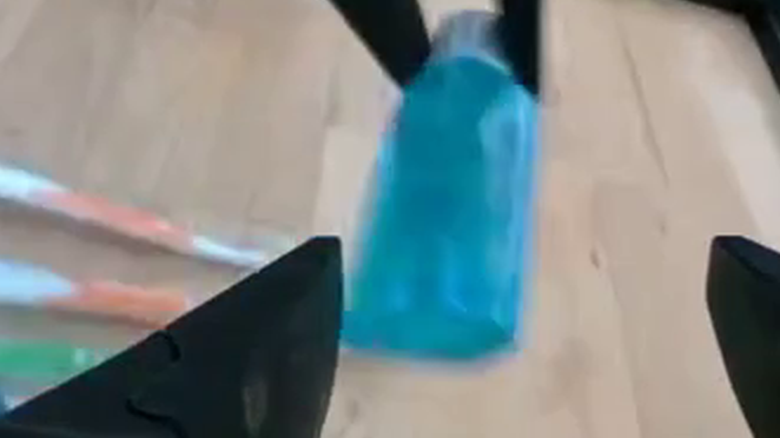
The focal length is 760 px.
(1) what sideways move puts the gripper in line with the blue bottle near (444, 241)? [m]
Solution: left: 0.012 m
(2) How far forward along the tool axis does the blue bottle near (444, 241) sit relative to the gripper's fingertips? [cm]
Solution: around 3.0 cm
